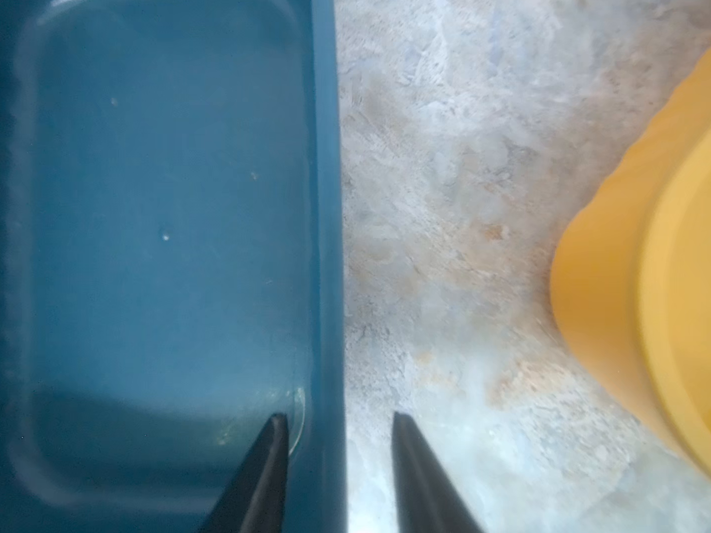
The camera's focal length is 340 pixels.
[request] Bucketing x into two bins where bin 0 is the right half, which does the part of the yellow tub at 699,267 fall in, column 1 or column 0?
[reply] column 0
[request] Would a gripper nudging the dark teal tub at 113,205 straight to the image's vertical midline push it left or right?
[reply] right
